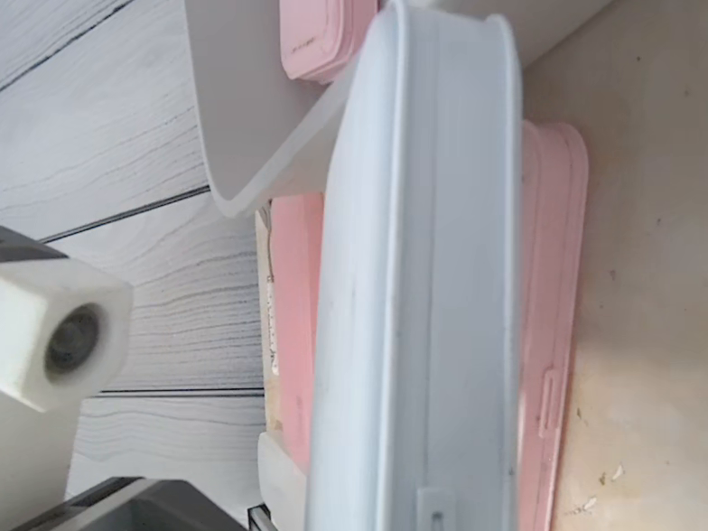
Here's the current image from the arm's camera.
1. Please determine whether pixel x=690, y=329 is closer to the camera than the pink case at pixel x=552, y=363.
yes
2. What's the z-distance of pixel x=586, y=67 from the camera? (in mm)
218 mm
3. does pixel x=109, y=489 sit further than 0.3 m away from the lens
no
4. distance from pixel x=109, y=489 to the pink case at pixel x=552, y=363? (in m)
0.156 m
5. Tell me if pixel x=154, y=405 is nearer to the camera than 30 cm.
no
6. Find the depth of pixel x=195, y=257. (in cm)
67.3 cm
